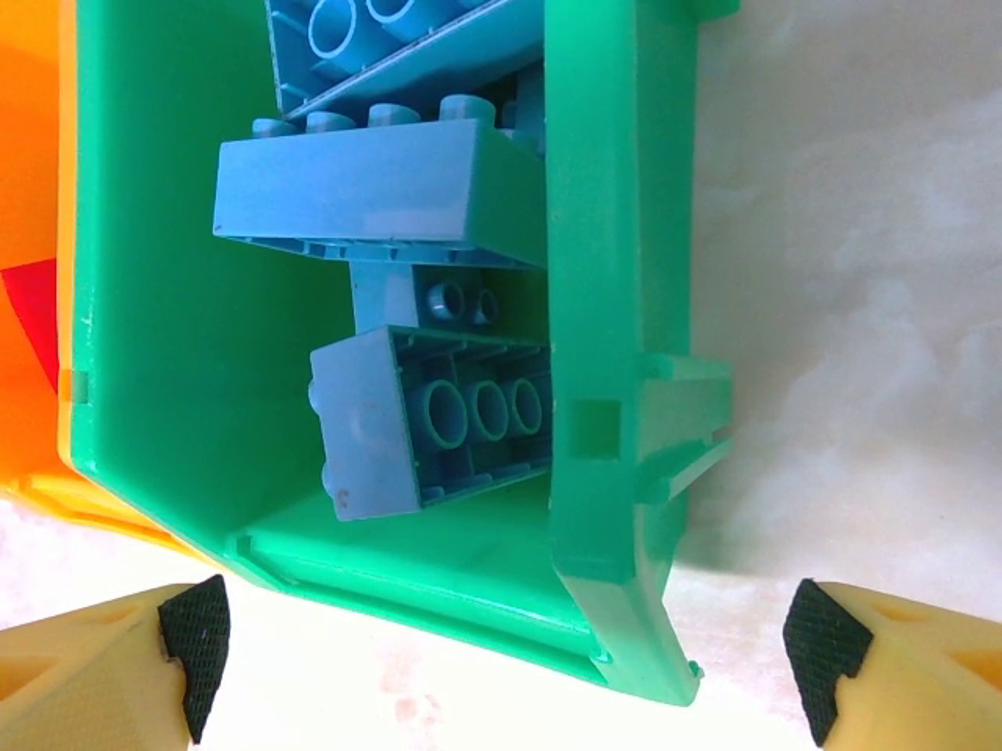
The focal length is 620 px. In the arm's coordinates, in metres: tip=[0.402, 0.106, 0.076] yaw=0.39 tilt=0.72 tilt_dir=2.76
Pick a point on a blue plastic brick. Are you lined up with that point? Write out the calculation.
Blue plastic brick: at (432, 418)
Spot straight below the gripper: (566, 580)
Error right in the picture ≈ -0.023 m
Error up in the picture ≈ 0.029 m
Picture right, in the arm's axes = (cos(yaw), sin(yaw)) = (cos(0.39), sin(0.39)) = (0.925, 0.380)
Picture up, in the arm's axes = (-sin(yaw), cos(yaw)) = (-0.380, 0.925)
Move = error right × picture right + error up × picture up = -0.023 × (0.925, 0.380) + 0.029 × (-0.380, 0.925) = (-0.032, 0.018) m
Goal = tip + move = (0.402, 0.106) + (-0.032, 0.018) = (0.370, 0.124) m
Length of the move = √((-0.032)² + 0.018²) = 0.037 m
Lined up (within 0.02 m)? 0.037 ≥ 0.02, so no
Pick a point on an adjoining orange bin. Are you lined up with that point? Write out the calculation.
Adjoining orange bin: at (36, 477)
Spot straight below the gripper: (566, 580)
Error right in the picture ≈ -0.202 m
Error up in the picture ≈ 0.005 m
Picture right, in the arm's axes = (cos(yaw), sin(yaw)) = (cos(0.39), sin(0.39)) = (0.925, 0.380)
Picture up, in the arm's axes = (-sin(yaw), cos(yaw)) = (-0.380, 0.925)
Move = error right × picture right + error up × picture up = -0.202 × (0.925, 0.380) + 0.005 × (-0.380, 0.925) = (-0.189, -0.072) m
Goal = tip + move = (0.402, 0.106) + (-0.189, -0.072) = (0.213, 0.034) m
Length of the move = √((-0.189)² + (-0.072)²) = 0.202 m
Lined up (within 0.02 m)? 0.202 ≥ 0.02, so no
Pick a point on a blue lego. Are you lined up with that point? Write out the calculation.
Blue lego: at (446, 191)
Spot straight below the gripper: (566, 580)
Error right in the picture ≈ -0.007 m
Error up in the picture ≈ 0.065 m
Picture right, in the arm's axes = (cos(yaw), sin(yaw)) = (cos(0.39), sin(0.39)) = (0.925, 0.380)
Picture up, in the arm's axes = (-sin(yaw), cos(yaw)) = (-0.380, 0.925)
Move = error right × picture right + error up × picture up = -0.007 × (0.925, 0.380) + 0.065 × (-0.380, 0.925) = (-0.031, 0.057) m
Goal = tip + move = (0.402, 0.106) + (-0.031, 0.057) = (0.371, 0.163) m
Length of the move = √((-0.031)² + 0.057²) = 0.065 m
Lined up (within 0.02 m)? 0.065 ≥ 0.02, so no
